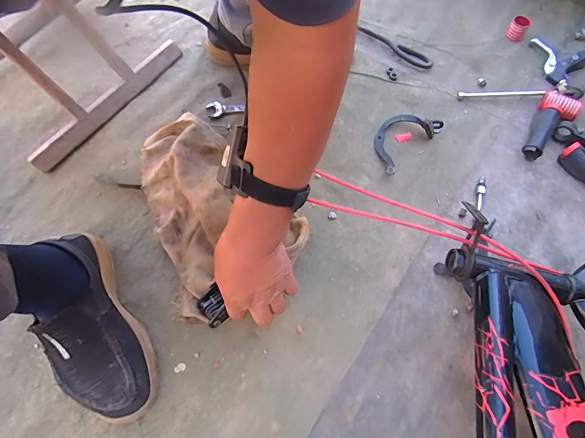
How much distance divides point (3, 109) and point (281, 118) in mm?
661

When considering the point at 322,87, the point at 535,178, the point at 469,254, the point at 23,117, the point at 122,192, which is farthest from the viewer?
the point at 23,117

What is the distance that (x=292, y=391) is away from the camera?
1.558 ft

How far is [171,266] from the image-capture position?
0.569 m

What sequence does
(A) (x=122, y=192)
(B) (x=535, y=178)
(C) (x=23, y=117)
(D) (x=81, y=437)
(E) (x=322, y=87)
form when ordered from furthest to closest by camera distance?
(C) (x=23, y=117)
(A) (x=122, y=192)
(B) (x=535, y=178)
(D) (x=81, y=437)
(E) (x=322, y=87)

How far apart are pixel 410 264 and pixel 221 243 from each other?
0.906 feet

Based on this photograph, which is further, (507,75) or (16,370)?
(507,75)

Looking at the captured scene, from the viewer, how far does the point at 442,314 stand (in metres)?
0.489

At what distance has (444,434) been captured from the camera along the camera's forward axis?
0.430 metres

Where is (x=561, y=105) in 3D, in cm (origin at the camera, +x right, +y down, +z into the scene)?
(44.7, -18.9, 56.4)

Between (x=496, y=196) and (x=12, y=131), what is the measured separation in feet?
2.727

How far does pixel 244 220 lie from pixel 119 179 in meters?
0.344

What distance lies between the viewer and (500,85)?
619mm

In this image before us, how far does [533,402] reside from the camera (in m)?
0.360

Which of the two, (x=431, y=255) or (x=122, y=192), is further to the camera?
(x=122, y=192)

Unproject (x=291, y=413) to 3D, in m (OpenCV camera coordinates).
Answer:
(0.001, 0.246, 0.465)

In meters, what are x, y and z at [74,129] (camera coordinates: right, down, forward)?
(-0.359, -0.148, 0.653)

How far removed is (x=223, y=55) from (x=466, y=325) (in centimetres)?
60.8

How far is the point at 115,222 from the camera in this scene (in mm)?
605

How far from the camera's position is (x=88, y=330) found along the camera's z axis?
0.469m

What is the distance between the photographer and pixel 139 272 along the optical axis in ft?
1.853

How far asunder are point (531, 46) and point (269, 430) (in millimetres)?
787

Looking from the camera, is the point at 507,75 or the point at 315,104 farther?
the point at 507,75
